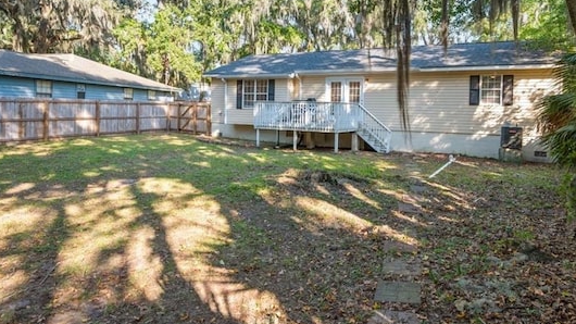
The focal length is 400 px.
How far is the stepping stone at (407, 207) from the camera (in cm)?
596.9
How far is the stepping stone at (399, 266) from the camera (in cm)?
380.0
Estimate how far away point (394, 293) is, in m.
3.307
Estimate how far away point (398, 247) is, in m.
4.352
